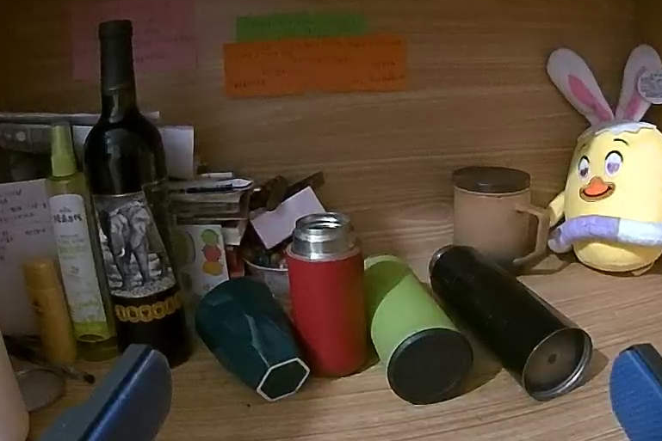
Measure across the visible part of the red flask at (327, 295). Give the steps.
Physical size ≈ 5.7 cm
Opposite edges: (291, 298), (364, 292)
Size in the image = √((364 - 291)² + (298 - 292)²) = 73 px
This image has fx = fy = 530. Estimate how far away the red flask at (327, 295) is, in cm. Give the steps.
Depth = focal length · physical size / size in the image = 530 · 5.7 / 73 = 41.4 cm
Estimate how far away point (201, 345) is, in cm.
46.4
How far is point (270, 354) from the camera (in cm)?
37.4
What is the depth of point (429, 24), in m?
0.592
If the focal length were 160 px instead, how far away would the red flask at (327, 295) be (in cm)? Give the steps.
Depth = focal length · physical size / size in the image = 160 · 5.7 / 73 = 12.5 cm
